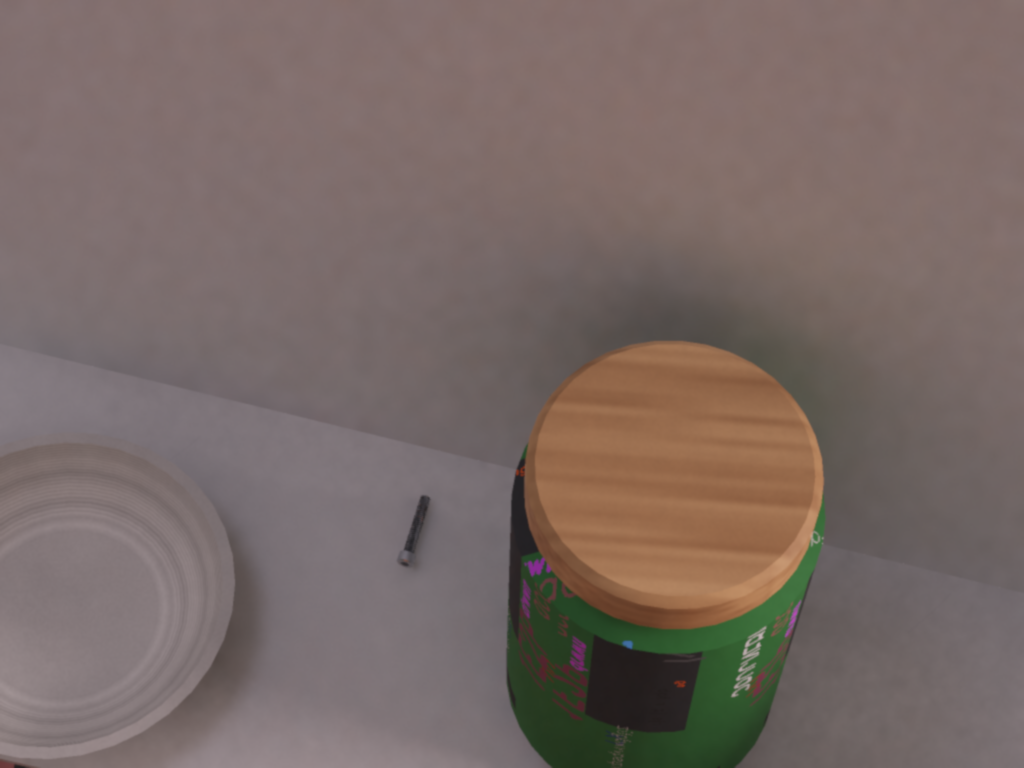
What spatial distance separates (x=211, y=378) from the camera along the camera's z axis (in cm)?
63.6

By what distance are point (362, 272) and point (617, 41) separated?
12.6 cm

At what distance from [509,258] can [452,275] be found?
0.019 metres

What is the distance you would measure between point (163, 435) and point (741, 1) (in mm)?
258

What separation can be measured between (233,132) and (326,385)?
113 mm

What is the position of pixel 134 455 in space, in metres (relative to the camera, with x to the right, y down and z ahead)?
(-0.098, 0.019, 0.615)

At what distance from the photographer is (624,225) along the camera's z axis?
0.516m

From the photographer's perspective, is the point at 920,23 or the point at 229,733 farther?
the point at 229,733

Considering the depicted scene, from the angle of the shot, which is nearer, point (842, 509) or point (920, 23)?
point (920, 23)

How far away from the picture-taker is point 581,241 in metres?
0.526

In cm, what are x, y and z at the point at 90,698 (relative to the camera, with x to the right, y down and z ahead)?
(-10.7, 8.0, 59.9)

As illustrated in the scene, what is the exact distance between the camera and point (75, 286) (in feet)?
2.001

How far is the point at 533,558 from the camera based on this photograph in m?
0.507

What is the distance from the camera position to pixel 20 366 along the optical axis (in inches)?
25.55

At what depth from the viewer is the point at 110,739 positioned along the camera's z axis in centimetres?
57.8

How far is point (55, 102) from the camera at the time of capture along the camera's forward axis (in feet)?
1.749

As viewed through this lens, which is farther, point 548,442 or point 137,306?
point 137,306
